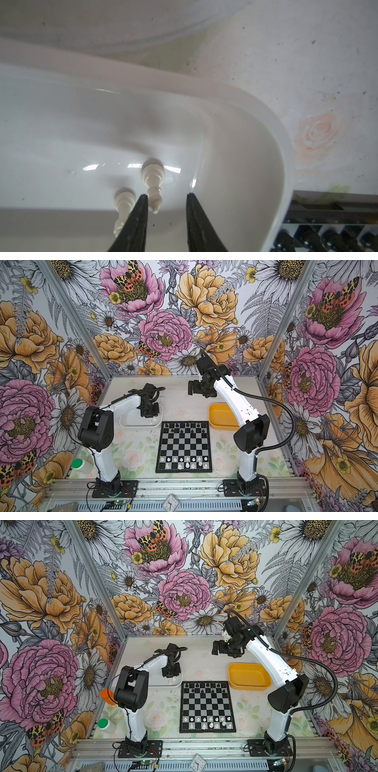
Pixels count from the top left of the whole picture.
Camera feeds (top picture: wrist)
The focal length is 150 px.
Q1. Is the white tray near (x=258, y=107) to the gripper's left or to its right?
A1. Right

